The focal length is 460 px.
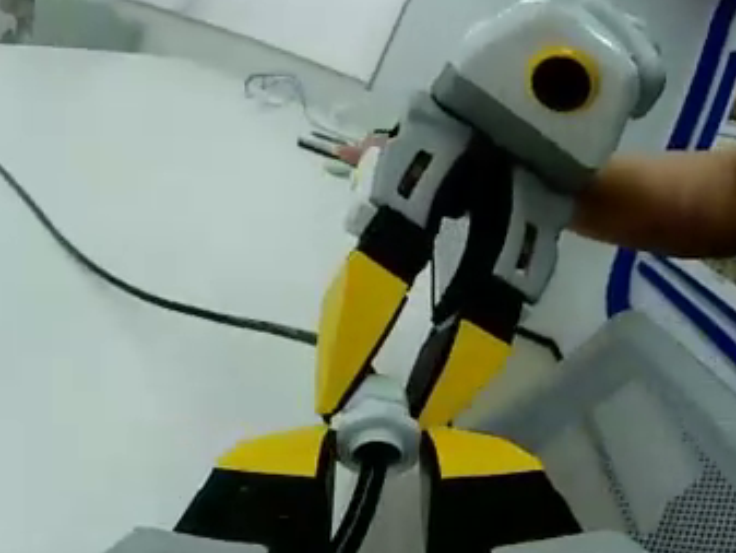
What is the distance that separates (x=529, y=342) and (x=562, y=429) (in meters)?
2.366

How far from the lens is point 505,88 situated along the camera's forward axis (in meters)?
0.156

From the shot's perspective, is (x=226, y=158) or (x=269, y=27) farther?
(x=269, y=27)

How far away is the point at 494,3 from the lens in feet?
6.693

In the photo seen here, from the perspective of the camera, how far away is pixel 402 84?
2252 millimetres

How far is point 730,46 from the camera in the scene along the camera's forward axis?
158.3 cm

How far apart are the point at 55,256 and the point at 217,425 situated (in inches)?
7.97

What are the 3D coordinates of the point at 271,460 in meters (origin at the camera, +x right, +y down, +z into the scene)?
(-0.020, 0.039, 0.092)

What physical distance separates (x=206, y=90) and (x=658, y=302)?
199.0 cm

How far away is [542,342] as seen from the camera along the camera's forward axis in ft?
8.236

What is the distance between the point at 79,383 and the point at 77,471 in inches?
2.56

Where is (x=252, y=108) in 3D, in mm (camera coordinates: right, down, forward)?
(-359, -509, 1319)

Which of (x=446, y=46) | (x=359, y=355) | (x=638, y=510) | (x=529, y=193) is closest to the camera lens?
(x=359, y=355)

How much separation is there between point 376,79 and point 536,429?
2.261 meters

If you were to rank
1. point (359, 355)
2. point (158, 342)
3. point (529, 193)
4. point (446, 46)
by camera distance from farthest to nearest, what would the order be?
point (446, 46), point (158, 342), point (529, 193), point (359, 355)

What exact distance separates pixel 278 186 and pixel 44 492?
624mm

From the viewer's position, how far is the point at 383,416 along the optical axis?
119 mm

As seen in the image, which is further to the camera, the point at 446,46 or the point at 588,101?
the point at 446,46

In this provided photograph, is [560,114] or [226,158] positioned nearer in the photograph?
[560,114]

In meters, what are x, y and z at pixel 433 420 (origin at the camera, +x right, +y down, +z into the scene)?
(0.020, 0.044, 0.135)

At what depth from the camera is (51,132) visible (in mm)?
522

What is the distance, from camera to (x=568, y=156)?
6.61 inches

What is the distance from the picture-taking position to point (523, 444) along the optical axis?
0.995 ft
